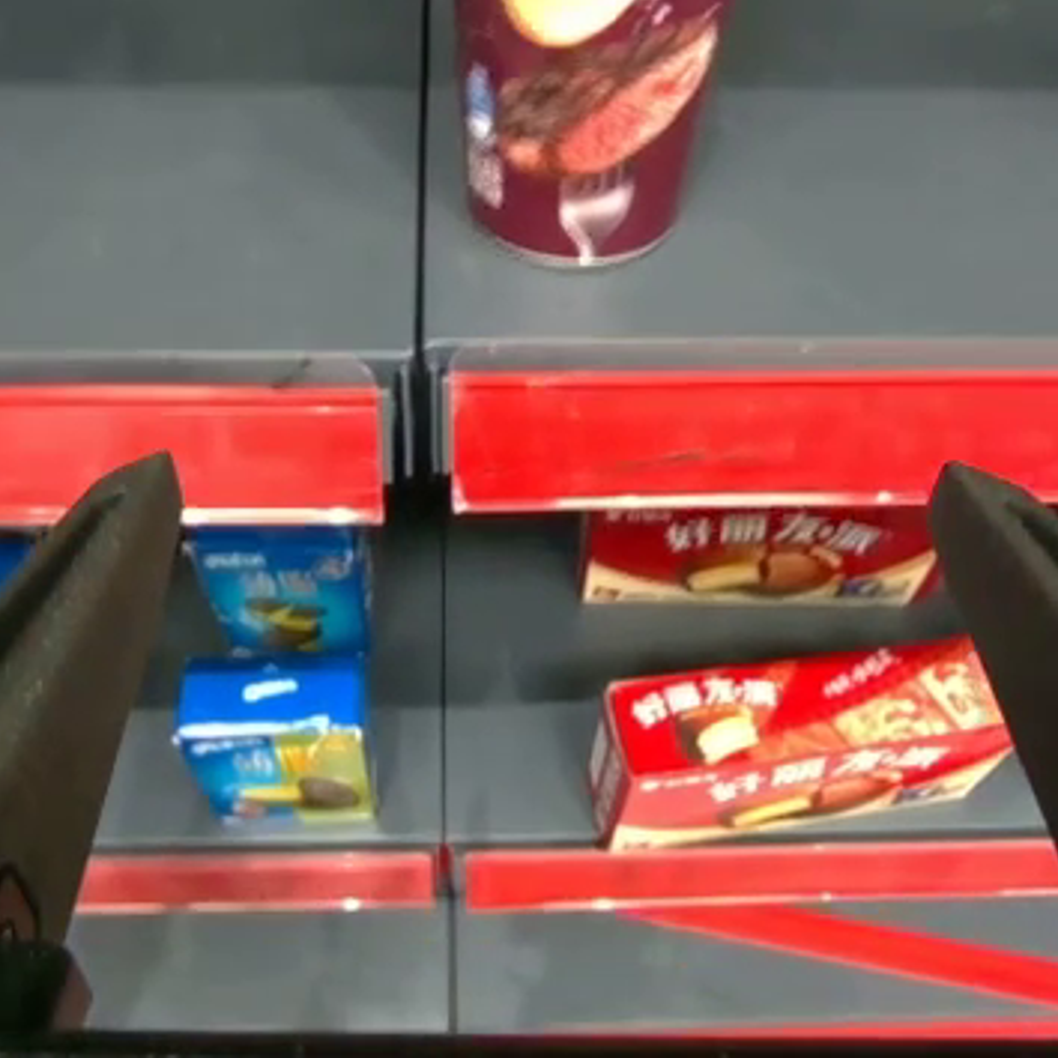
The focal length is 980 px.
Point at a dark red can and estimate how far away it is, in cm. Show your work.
Pixel: (581, 118)
Edges: (464, 124), (694, 124)
Size in pixels = 694 - 464 = 230 px
Physical size ≈ 6.8 cm
Depth = focal length · physical size / size in pixels = 980 · 6.8 / 230 = 29.0 cm
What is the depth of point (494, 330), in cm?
29.7
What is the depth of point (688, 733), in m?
0.545
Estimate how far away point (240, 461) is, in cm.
29.0
